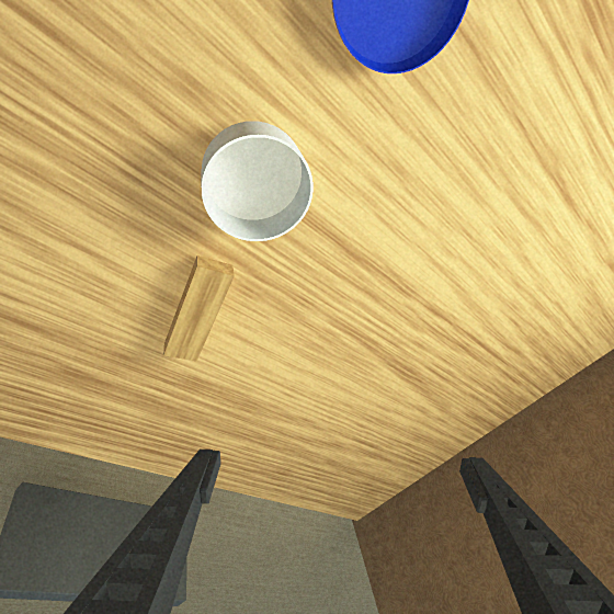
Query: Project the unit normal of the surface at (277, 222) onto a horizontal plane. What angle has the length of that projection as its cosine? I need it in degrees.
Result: 1
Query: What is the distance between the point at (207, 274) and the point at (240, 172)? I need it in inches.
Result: 3.7
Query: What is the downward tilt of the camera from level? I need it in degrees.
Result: 49
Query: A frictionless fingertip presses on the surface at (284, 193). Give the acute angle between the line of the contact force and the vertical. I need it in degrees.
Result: 0
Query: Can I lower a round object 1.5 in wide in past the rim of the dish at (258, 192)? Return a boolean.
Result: true
